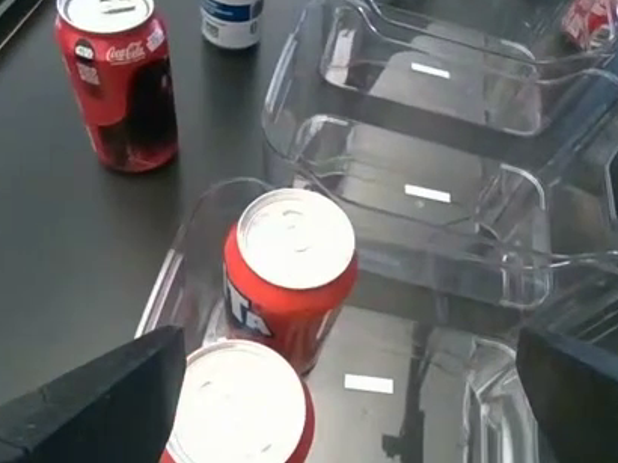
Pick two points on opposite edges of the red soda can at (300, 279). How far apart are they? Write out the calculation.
Real size ≈ 6.1 cm
Endpoints: (226, 242), (342, 300)
Apparent size = √((342 - 226)² + (300 - 242)²) = 130 px
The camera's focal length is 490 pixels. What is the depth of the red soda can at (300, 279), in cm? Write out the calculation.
Depth = focal length × real size / apparent size = 490 × 6.1 / 130 = 23.0 cm
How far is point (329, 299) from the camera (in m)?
0.23
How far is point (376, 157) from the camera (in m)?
0.43
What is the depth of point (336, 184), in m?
0.41
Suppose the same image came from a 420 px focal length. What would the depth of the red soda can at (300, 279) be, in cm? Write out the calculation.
Depth = focal length × real size / apparent size = 420 × 6.1 / 130 = 19.7 cm
